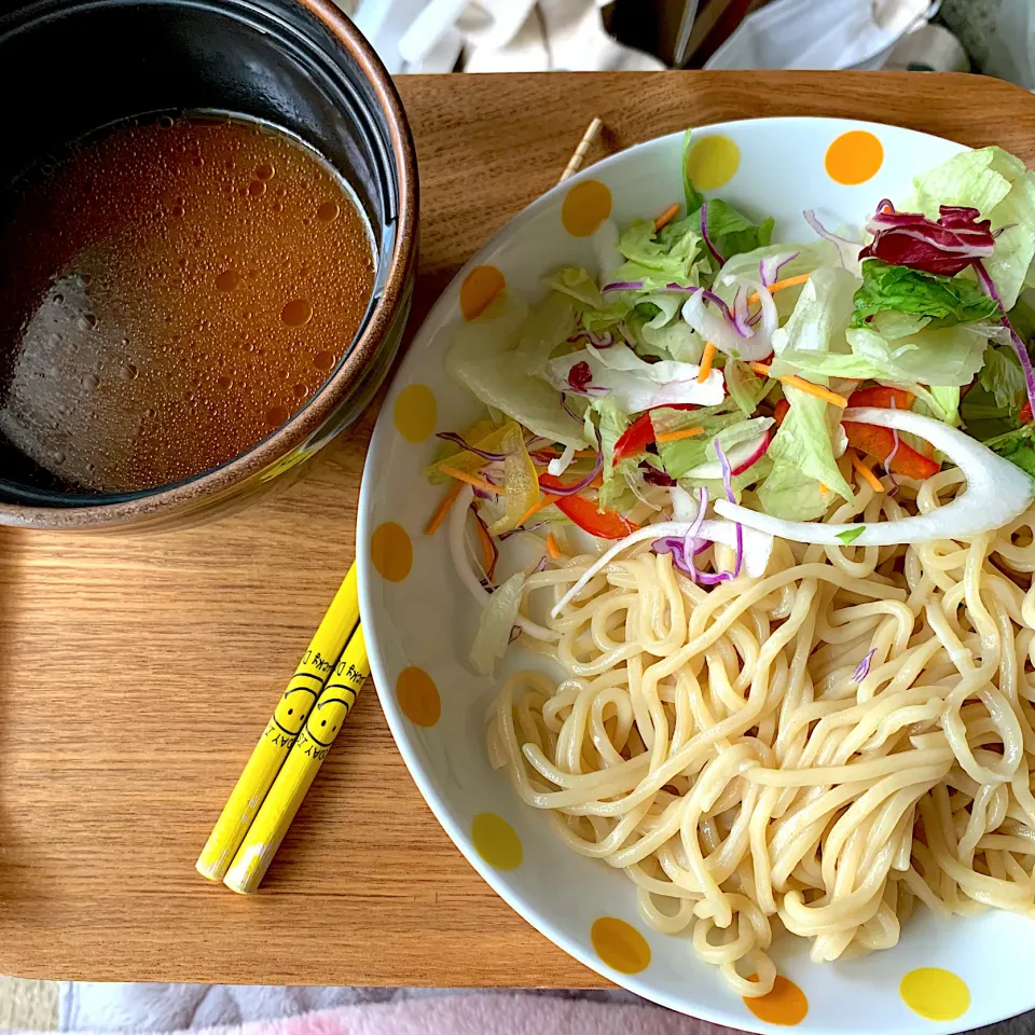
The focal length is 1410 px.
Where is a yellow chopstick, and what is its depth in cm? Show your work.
Pixel: (281, 730)
Edge pixels: (206, 877), (355, 566)
Size in the image = sqrt((355 - 206)**2 + (877 - 566)**2) = 345 px
True size ~ 9.4 cm
Distance from the camera = focal length * true size / size in the image = 1410 * 9.4 / 345 = 38.4 cm
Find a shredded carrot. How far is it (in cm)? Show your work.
Pixel: (803, 386)
Edge pixels: (748, 363), (847, 403)
Size in the image = sqrt((847 - 748)**2 + (403 - 363)**2) = 107 px
True size ~ 2.8 cm
Distance from the camera = focal length * true size / size in the image = 1410 * 2.8 / 107 = 36.9 cm
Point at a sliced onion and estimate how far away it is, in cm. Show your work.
Pixel: (679, 528)
Edge pixels: (552, 608), (770, 535)
Size in the image = sqrt((770 - 552)**2 + (608 - 535)**2) = 230 px
True size ~ 6.3 cm
Distance from the camera = focal length * true size / size in the image = 1410 * 6.3 / 230 = 38.6 cm
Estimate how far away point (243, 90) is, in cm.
37.6
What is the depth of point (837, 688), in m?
0.39
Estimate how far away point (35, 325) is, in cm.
36.5
